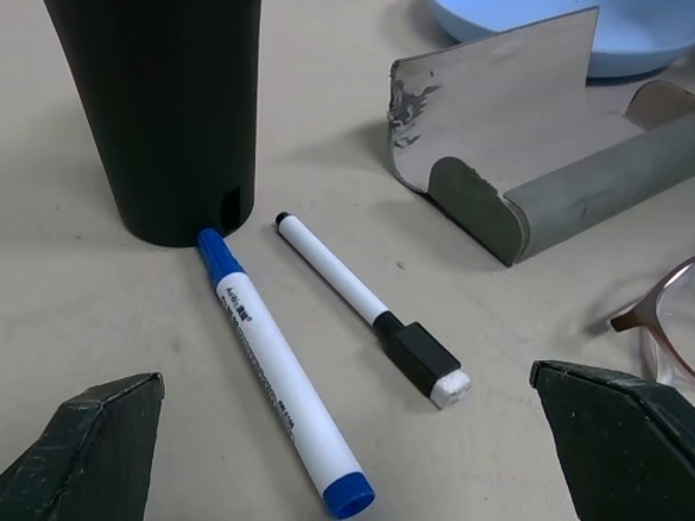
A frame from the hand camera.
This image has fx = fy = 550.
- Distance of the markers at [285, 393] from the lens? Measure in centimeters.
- About 15.7 cm
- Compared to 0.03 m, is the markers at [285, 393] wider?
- No
